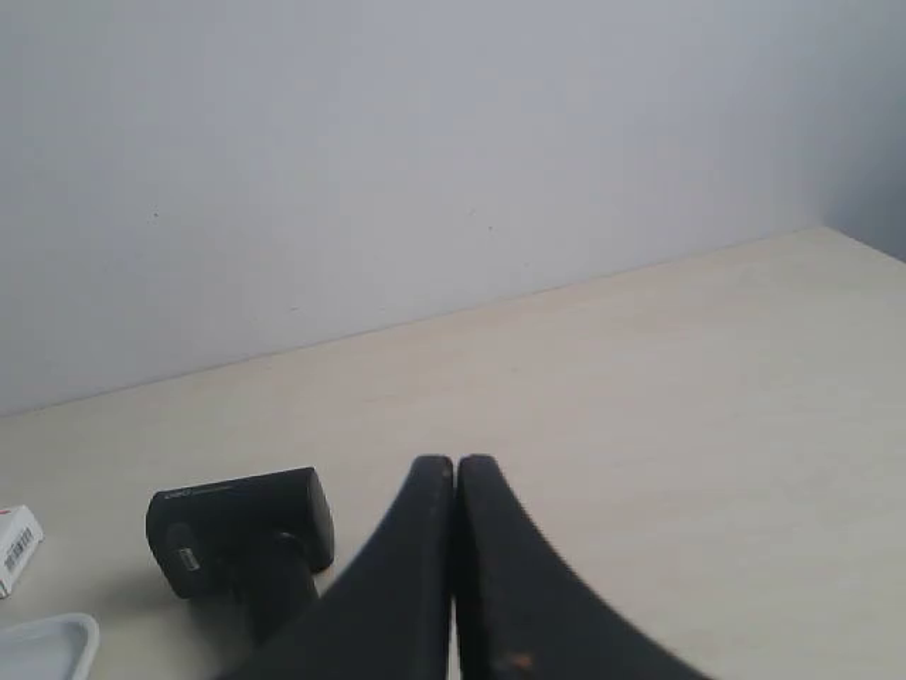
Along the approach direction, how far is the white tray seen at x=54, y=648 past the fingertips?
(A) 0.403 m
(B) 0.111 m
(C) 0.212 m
C

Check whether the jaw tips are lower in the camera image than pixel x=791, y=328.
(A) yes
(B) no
A

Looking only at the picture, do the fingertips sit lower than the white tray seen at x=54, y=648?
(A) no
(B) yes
A

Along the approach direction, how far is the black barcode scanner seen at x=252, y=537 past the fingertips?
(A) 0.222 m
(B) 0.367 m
A

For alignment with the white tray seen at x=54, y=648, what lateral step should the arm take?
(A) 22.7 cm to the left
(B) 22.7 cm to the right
A

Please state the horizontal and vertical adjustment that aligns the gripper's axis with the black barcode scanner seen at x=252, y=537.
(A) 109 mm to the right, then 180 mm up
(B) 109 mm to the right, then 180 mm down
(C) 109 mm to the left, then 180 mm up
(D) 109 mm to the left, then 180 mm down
D

